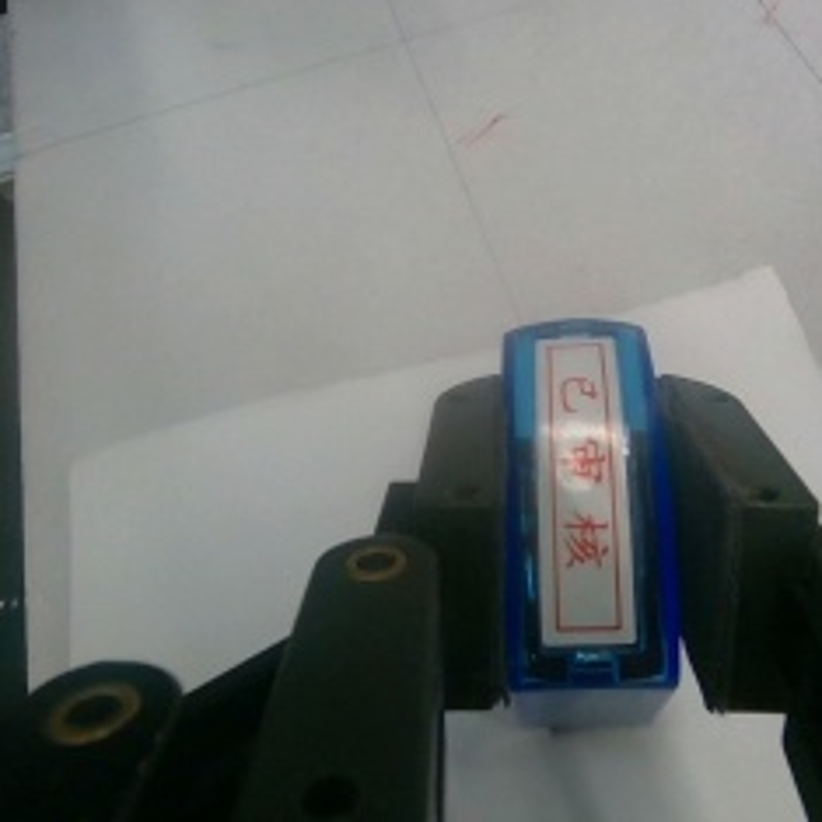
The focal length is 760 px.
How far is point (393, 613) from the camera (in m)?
0.063
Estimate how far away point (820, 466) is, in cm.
14.2
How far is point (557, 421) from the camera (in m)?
0.091
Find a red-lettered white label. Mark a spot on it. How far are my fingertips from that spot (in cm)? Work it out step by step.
Where the fingertips would meet: pixel (572, 445), depth ≈ 11.2 cm
Red-lettered white label: pixel (589, 617), depth ≈ 8.0 cm
Ahead = object depth - fingertip depth = 8.0 - 11.2 = -3.2 cm
Right of the fingertips ≈ -0.1 cm
Down from the fingertips ≈ 1.6 cm
Total distance = √(ahead² + right² + down²) = √((-3.2)² + (-0.1)² + 1.6²) = 3.6 cm
